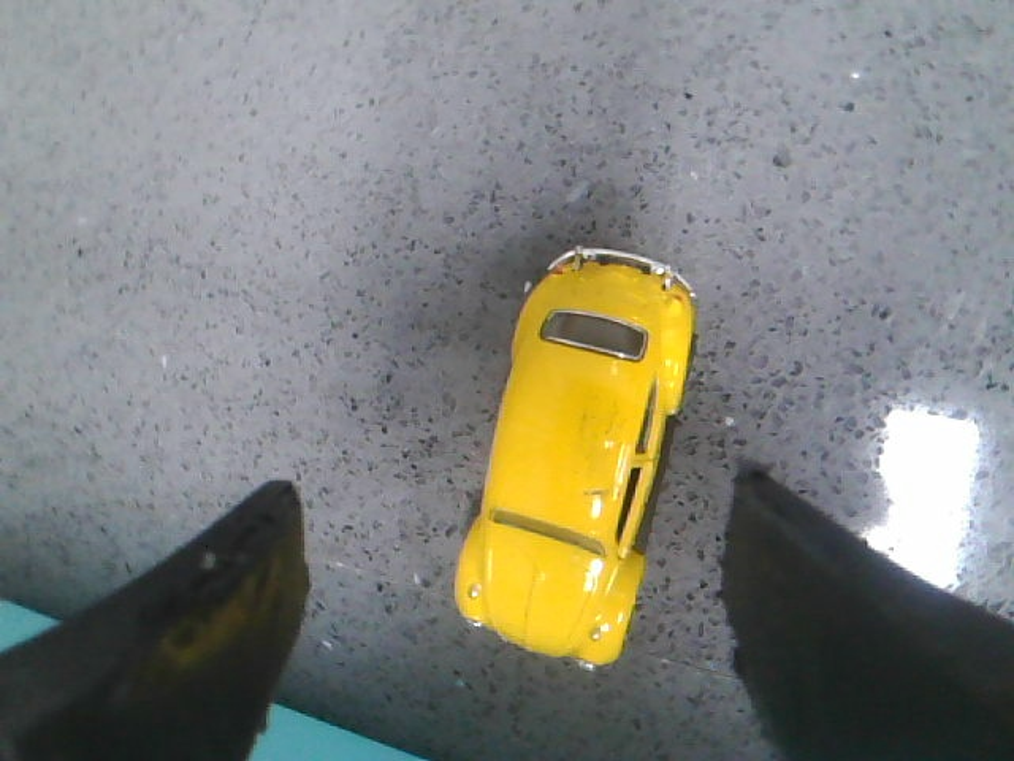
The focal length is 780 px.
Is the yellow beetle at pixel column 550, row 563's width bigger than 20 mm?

Yes.

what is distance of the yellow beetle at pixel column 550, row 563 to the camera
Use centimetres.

Approx. 19 cm.

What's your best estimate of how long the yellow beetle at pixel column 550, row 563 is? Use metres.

Approx. 0.10 m.

